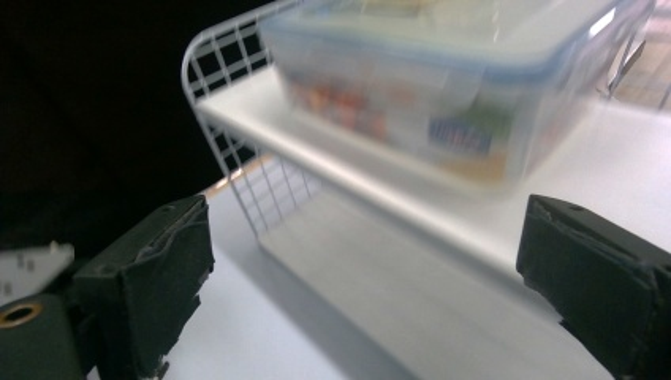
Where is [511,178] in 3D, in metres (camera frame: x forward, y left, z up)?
(0.176, -0.091, 0.006)

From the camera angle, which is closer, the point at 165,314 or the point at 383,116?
the point at 165,314

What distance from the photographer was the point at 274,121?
27.4 cm

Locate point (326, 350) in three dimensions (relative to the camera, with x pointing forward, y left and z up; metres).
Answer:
(0.328, 0.008, -0.154)

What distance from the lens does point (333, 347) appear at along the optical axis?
1.081 ft

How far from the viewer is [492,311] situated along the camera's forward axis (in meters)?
0.314

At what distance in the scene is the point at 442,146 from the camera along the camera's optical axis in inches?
7.44

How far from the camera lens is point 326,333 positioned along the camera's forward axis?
0.341 m

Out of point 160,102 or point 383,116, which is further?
point 160,102

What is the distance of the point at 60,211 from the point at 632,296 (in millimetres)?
1345

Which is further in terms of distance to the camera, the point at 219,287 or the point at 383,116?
the point at 219,287

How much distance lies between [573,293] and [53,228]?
1.345 metres

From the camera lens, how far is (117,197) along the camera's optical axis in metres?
1.169

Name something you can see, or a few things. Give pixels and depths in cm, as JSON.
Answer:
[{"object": "box", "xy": [420, 87], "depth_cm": 17.4}]

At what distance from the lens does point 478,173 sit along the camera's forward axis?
0.603ft

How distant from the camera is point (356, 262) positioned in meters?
0.383

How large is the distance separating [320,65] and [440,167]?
9.8cm

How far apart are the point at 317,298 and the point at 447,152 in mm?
243
